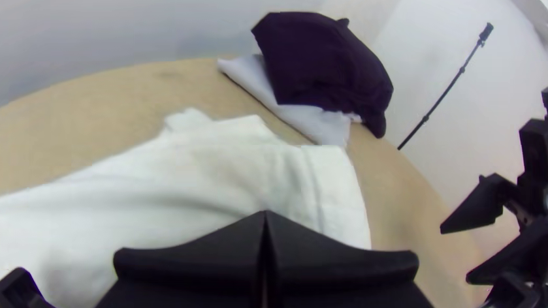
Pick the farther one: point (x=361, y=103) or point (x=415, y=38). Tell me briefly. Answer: Farther: point (x=415, y=38)
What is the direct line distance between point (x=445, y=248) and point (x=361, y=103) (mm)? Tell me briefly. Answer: Best guess: 281 millimetres.
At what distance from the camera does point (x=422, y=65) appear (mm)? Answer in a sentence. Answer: The depth is 1229 millimetres.
